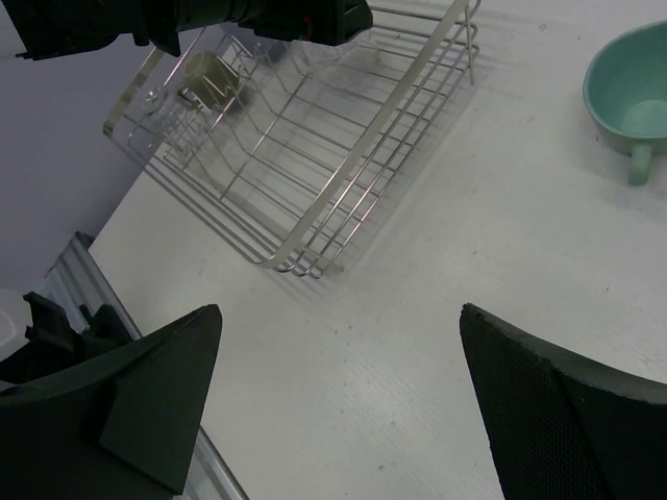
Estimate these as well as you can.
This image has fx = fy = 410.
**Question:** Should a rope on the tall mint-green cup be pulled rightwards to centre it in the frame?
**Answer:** No.

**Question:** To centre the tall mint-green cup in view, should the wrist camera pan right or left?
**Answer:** Right.

